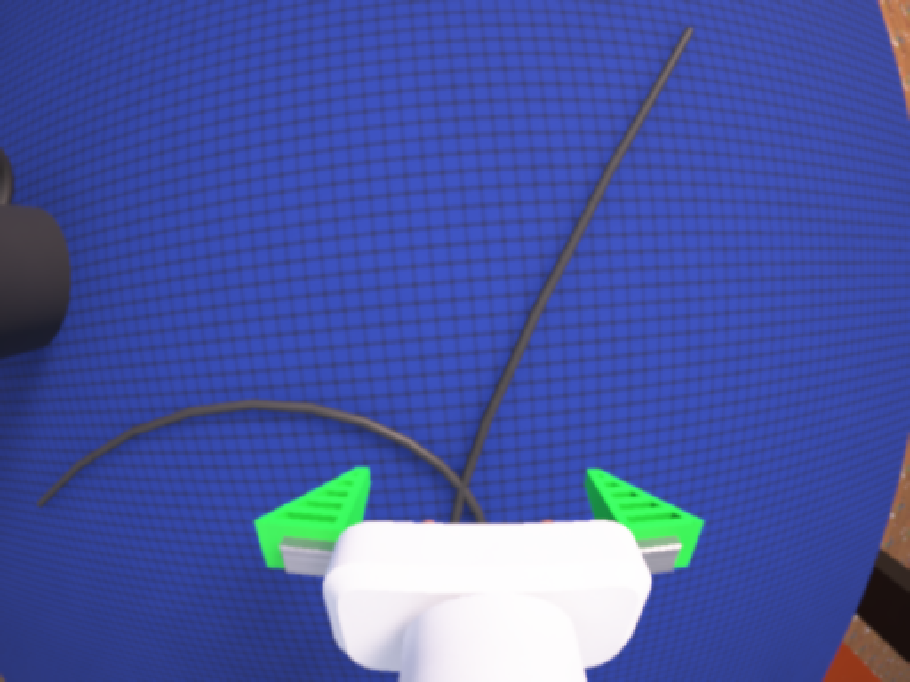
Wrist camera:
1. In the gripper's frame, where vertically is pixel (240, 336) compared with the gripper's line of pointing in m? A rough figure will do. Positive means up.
+0.04
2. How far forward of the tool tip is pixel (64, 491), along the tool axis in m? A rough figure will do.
0.03
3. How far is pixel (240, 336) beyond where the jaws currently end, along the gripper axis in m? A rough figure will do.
0.05
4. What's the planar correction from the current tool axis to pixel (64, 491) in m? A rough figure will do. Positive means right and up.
[-0.27, -0.06]
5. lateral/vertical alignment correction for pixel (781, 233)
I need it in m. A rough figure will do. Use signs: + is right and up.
[+0.17, +0.10]
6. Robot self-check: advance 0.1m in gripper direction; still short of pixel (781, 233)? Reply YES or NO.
NO.
